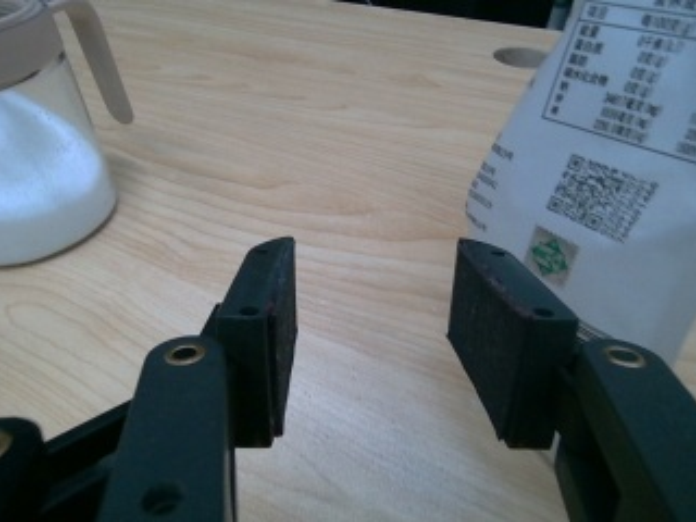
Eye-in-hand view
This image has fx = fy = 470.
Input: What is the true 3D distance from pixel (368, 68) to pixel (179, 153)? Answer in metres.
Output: 0.17 m
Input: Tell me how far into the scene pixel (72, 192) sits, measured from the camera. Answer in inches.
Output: 8 in
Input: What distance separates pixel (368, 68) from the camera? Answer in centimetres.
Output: 37 cm
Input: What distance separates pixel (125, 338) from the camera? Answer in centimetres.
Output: 17 cm
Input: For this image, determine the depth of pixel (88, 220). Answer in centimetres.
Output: 21 cm
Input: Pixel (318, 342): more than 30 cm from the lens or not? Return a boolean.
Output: false
